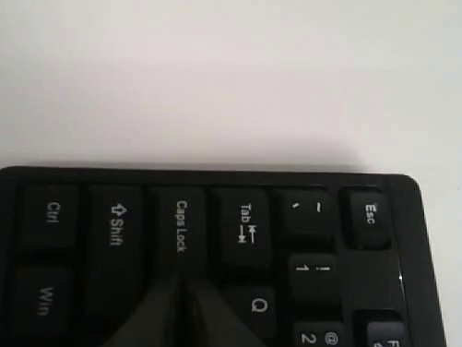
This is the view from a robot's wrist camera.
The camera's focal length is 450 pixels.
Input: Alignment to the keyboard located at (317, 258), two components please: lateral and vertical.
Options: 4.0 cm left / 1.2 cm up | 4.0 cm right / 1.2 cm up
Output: 4.0 cm right / 1.2 cm up
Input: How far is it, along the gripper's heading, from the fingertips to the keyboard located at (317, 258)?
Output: 1.7 cm
